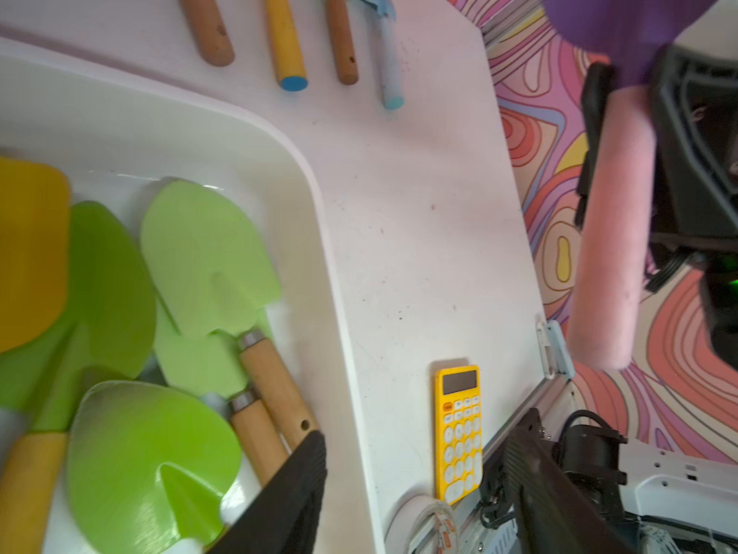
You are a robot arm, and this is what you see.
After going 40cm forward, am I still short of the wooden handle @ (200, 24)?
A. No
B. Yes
A. No
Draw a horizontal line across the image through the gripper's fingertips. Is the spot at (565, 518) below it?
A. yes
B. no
A. yes
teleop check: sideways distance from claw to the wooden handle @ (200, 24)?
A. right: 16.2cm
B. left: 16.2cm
B. left: 16.2cm
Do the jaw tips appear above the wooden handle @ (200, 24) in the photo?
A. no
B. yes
A. no
